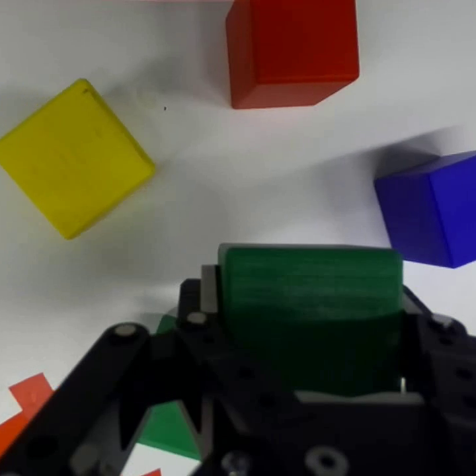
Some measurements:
Tell me how wide the yellow cube seen at (x=71, y=156) is.
A. 3.0 centimeters
B. 1.9 centimeters
C. 4.9 centimeters
D. 1.1 centimeters
C.
Of the blue cube seen at (x=453, y=200) and the yellow cube seen at (x=71, y=156), which sits deeper in the scene?
A. the blue cube
B. the yellow cube
A.
